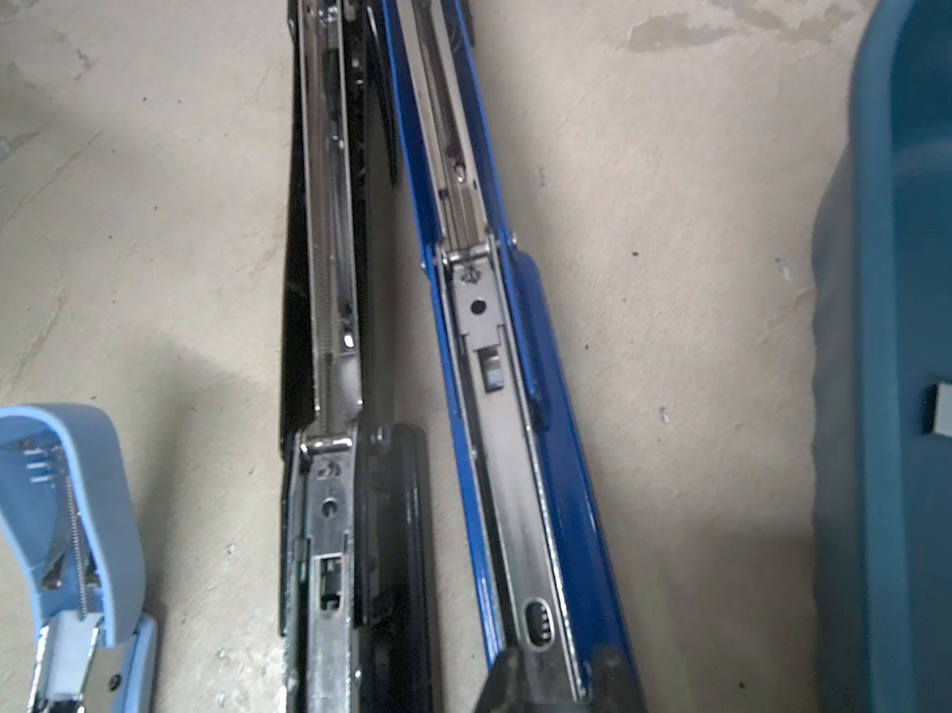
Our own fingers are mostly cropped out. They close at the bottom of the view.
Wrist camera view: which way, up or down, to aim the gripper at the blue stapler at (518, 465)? up
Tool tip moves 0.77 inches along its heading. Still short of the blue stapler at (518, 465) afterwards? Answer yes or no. yes
